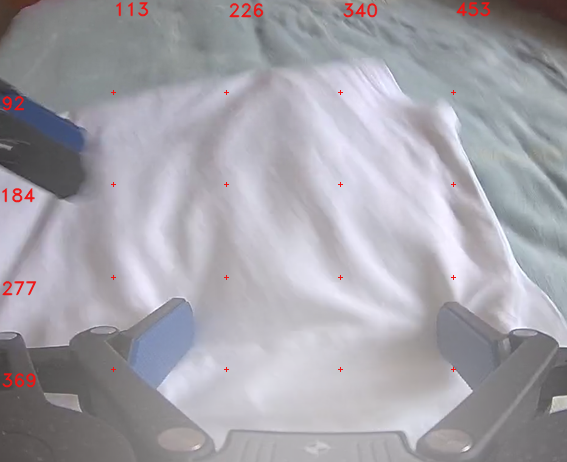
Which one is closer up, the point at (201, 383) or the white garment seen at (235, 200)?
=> The point at (201, 383).
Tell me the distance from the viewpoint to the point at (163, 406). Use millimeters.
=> 69 millimeters.
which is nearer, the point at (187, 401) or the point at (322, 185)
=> The point at (187, 401).
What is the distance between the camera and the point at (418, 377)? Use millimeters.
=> 133 millimeters.
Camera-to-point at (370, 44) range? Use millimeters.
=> 393 millimeters.
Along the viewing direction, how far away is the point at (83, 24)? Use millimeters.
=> 466 millimeters.
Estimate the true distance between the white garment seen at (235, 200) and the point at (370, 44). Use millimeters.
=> 270 millimeters.
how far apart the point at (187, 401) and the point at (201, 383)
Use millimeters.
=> 7 millimeters.
